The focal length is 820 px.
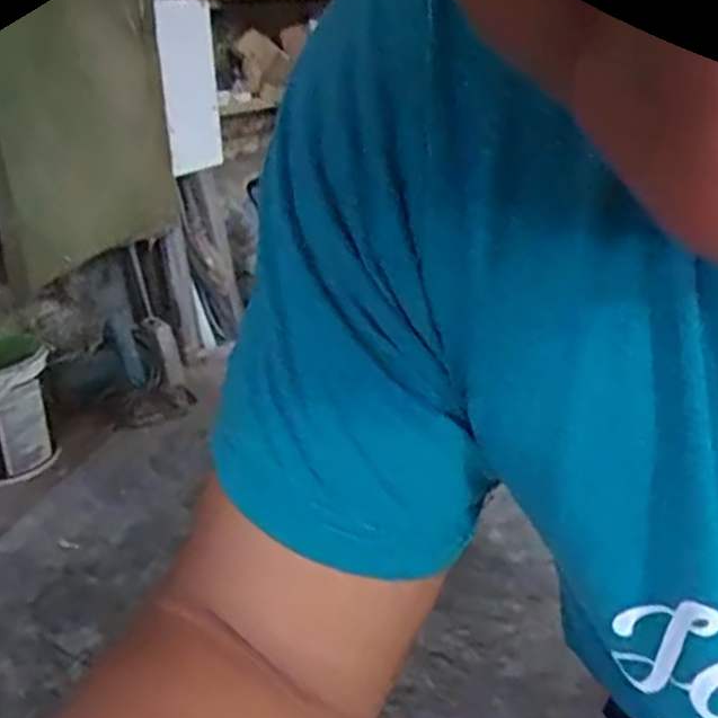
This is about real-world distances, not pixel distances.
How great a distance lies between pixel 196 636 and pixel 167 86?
1.194m

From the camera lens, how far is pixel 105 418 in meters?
1.341

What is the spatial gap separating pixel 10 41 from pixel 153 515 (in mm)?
650

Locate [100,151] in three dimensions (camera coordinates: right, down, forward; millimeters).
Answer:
(-370, -297, 1163)

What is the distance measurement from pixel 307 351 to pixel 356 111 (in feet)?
0.269

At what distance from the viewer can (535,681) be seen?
842 mm

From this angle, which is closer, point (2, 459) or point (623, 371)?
point (623, 371)

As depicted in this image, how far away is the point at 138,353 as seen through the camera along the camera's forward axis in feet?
4.470

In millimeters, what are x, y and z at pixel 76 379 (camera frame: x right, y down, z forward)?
(-463, 33, 1333)

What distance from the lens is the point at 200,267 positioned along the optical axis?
1.581 m

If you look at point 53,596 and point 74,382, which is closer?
point 53,596

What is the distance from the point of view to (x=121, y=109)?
1.214 metres

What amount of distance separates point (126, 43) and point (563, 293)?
1176mm

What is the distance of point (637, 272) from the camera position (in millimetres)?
227

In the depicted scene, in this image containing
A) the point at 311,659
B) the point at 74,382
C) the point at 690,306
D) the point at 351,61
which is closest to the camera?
the point at 690,306

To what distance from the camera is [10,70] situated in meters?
0.934

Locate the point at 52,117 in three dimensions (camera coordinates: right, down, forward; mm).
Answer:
(-389, -306, 1029)

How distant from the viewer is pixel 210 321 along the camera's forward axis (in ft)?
5.260

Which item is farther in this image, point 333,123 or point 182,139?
point 182,139

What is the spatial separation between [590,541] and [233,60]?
1469mm

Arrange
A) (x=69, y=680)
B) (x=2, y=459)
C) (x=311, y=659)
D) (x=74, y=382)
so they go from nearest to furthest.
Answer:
1. (x=311, y=659)
2. (x=69, y=680)
3. (x=2, y=459)
4. (x=74, y=382)

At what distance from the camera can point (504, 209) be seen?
0.230m

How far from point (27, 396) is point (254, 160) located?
821 millimetres
